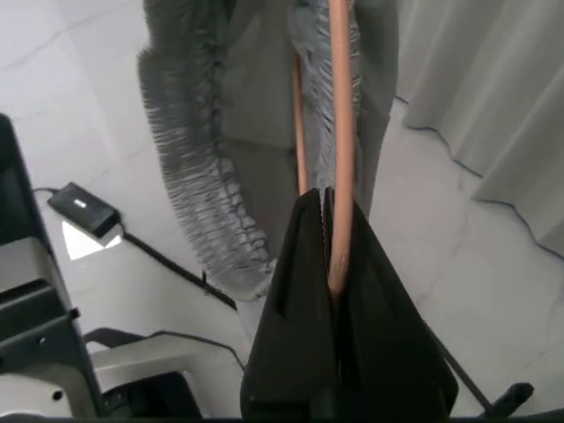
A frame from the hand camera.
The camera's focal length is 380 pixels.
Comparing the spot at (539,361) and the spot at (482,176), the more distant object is the spot at (482,176).
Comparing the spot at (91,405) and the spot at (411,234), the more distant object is the spot at (411,234).
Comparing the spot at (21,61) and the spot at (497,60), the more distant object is the spot at (21,61).
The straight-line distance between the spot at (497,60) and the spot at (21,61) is 5.9 ft.
